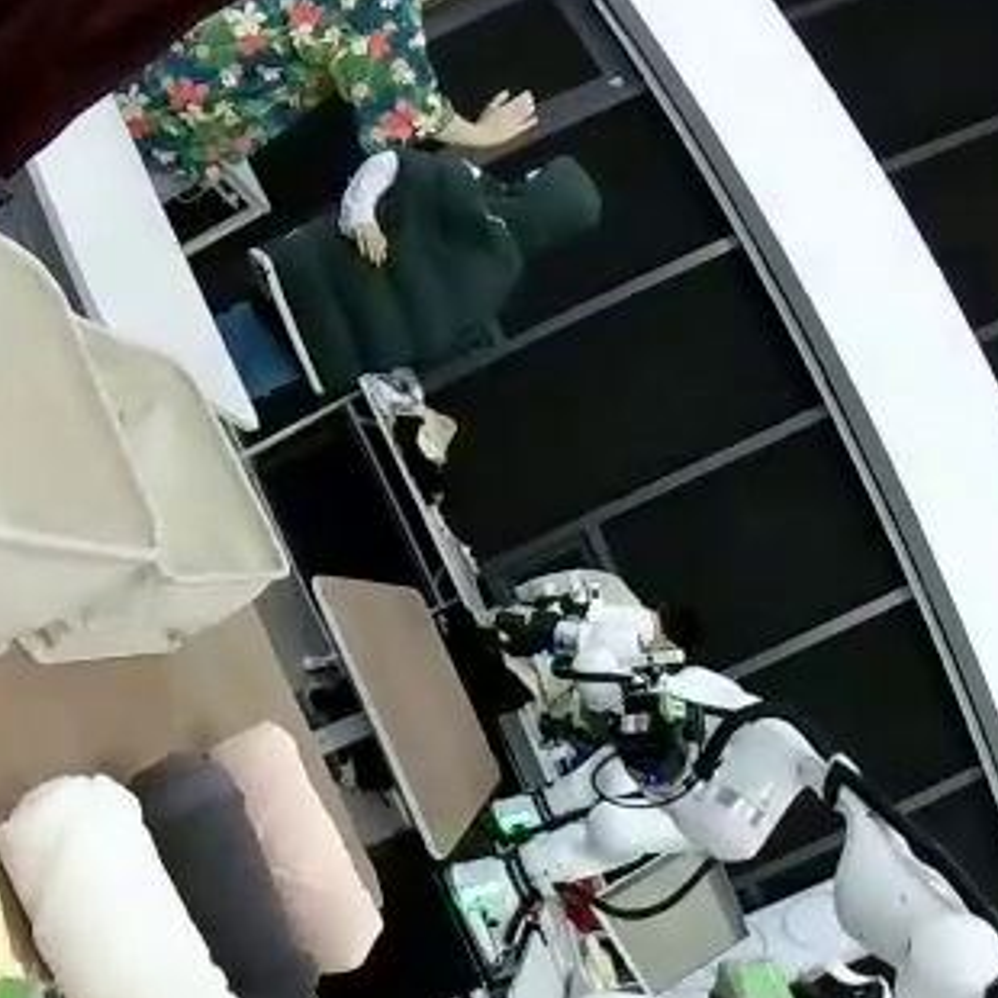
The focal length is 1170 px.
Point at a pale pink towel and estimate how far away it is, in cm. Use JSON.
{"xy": [333, 919], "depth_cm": 94.4}
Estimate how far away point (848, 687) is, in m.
4.150
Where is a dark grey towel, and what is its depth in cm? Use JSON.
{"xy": [191, 800], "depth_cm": 77.1}
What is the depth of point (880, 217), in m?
3.810
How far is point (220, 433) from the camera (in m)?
1.001
